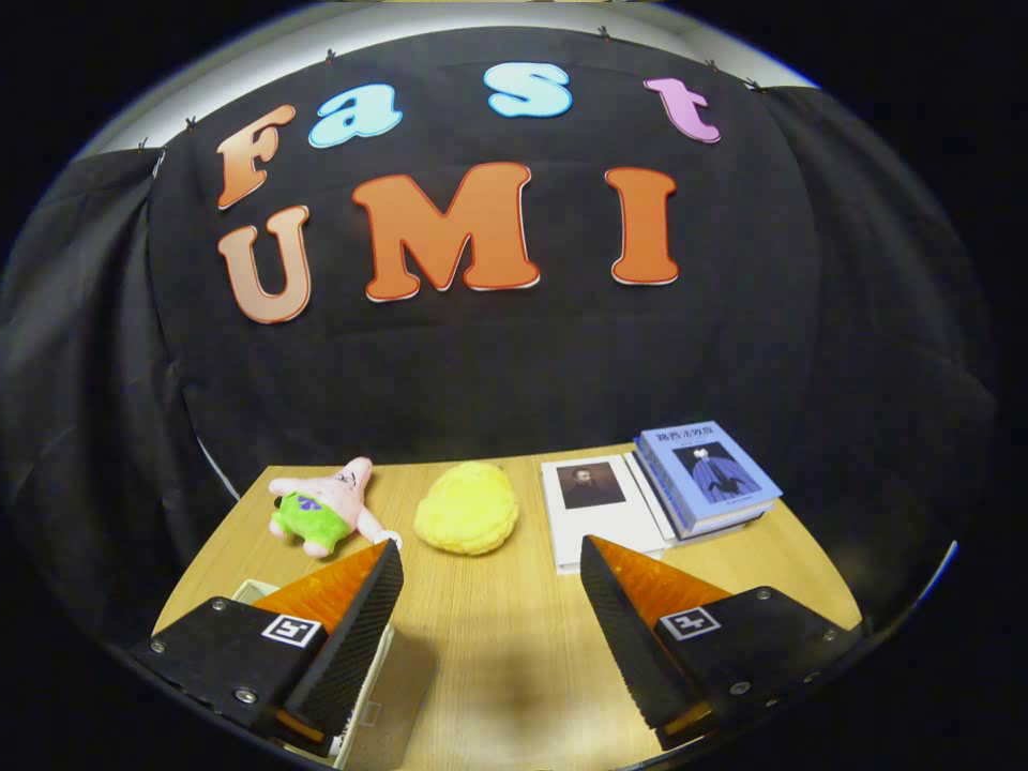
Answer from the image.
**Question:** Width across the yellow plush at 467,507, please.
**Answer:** 13.5 centimeters

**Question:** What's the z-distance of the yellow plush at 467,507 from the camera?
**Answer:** That's 46.3 centimeters.

